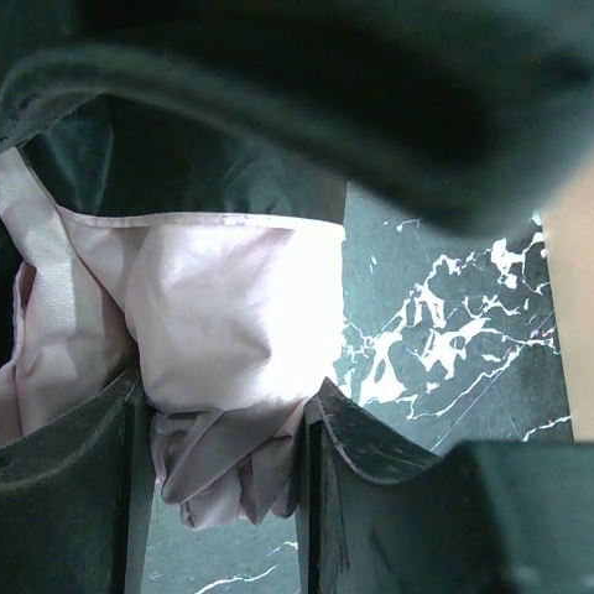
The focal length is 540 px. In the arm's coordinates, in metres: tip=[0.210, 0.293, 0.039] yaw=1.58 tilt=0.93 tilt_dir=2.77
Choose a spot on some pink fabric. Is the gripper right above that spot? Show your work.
Pink fabric: pixel (208, 290)
Where the gripper would land: (192, 354)
Gap right in the picture ≈ -0.023 m, after correcting for the viewing angle (in raw pixels, the point is right of the landing spot)
Gap up in the picture ≈ 0.022 m
Picture right, in the arm's axes = (cos(yaw), sin(yaw)) = (cos(1.58), sin(1.58)) = (-0.009, 1.000)
Picture up, in the arm's axes = (-sin(yaw), cos(yaw)) = (-1.000, -0.009)
Move = gap right × picture right + gap up × picture up = -0.023 × (-0.009, 1.000) + 0.022 × (-1.000, -0.009) = (-0.022, -0.023) m
New position = tip + move = (0.210, 0.293) + (-0.022, -0.023) = (0.188, 0.270) m
Length of the move = √((-0.022)² + (-0.023)²) = 0.032 m
Lined up (within 0.02 m)? 0.032 ≥ 0.02, so no
